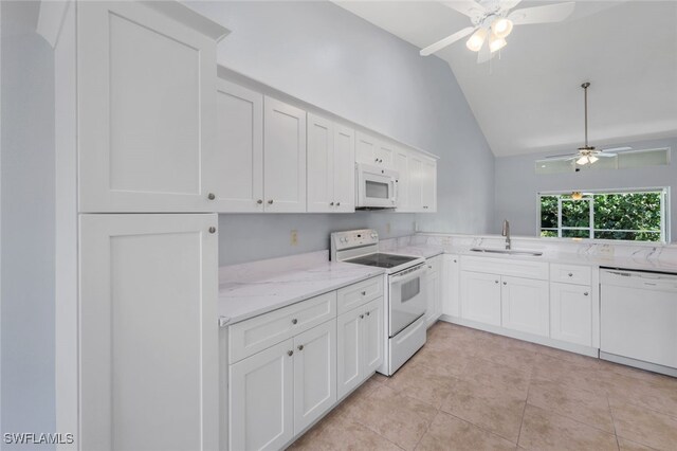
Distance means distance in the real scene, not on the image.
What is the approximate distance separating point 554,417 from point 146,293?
8.30 ft

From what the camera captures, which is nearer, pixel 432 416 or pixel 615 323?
pixel 432 416

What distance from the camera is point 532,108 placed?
18.2 feet

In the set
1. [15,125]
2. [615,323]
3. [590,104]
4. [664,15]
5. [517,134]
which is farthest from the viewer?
[517,134]

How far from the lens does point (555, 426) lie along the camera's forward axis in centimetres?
187

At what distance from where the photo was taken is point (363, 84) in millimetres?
3146

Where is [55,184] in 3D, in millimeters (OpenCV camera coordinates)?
(-1169, -168, 1205)

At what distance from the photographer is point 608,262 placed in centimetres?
269

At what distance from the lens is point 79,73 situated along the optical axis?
0.87 metres

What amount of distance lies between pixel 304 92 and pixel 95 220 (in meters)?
1.95

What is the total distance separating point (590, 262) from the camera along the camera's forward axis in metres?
2.71

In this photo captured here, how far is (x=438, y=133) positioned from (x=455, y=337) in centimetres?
313

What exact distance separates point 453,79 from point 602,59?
2.04 meters

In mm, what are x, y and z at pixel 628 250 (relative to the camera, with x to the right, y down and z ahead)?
(2826, 242, 2838)

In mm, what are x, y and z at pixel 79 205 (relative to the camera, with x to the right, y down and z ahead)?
(-781, -59, 881)

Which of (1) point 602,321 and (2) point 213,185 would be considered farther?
(1) point 602,321

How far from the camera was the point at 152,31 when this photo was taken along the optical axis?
1013 mm

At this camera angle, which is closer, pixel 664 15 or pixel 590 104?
pixel 664 15

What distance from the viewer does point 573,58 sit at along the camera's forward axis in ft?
14.2

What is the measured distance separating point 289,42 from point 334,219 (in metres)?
1.51

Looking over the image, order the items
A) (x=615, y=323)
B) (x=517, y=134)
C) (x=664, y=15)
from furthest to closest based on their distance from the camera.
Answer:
(x=517, y=134) > (x=664, y=15) > (x=615, y=323)

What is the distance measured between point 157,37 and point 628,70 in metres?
6.14

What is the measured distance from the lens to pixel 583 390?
2.23 m
